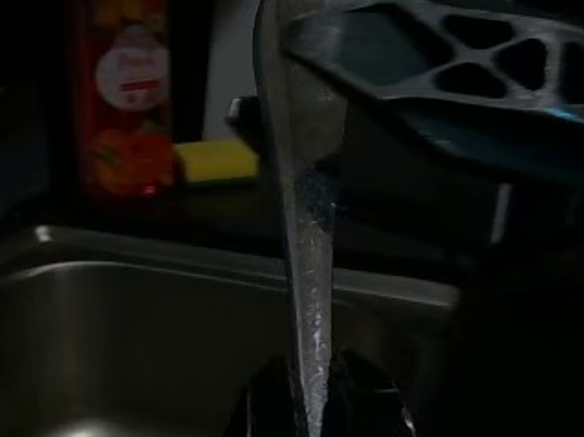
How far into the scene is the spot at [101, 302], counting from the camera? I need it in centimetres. The camera sees the spot at [101, 302] at a depth of 62.1 cm.
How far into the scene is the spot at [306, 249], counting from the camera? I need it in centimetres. The camera sees the spot at [306, 249] at a depth of 10.6 cm.
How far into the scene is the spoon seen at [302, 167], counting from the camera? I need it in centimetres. The camera sees the spoon seen at [302, 167] at a depth of 11.2 cm.
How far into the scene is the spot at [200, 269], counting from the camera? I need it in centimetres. The camera sees the spot at [200, 269] at a depth of 61.1 cm.
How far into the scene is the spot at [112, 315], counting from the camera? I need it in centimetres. The camera sees the spot at [112, 315] at a depth of 62.3 cm.
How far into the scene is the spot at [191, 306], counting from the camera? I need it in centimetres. The camera sees the spot at [191, 306] at a depth of 61.0 cm.
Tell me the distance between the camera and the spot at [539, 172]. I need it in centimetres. The spot at [539, 172] lies at roughly 11.7 cm from the camera.
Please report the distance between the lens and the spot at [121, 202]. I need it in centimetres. The camera is separated from the spot at [121, 202] by 67.6 cm.
